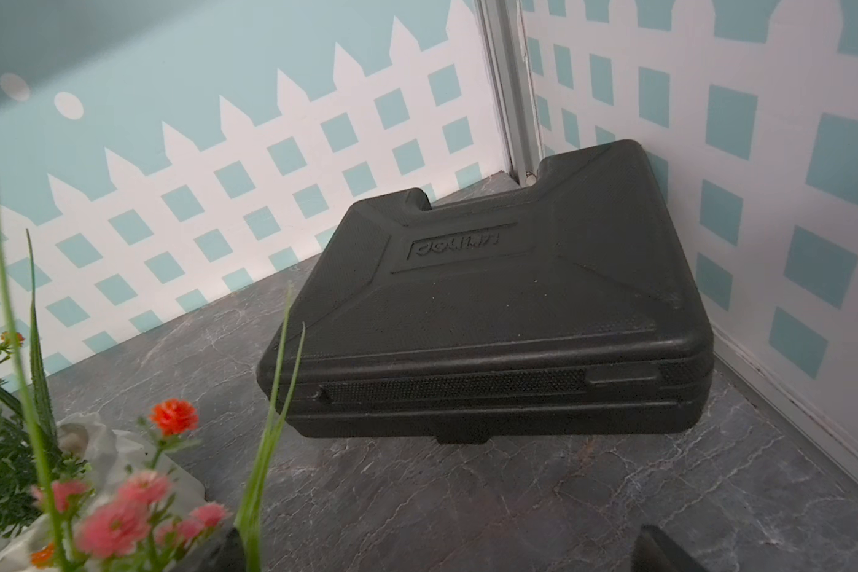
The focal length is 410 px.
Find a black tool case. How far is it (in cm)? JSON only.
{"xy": [498, 313], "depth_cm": 20.2}
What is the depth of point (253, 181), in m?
0.441
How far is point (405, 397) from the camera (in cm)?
20.9
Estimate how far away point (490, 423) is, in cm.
21.0
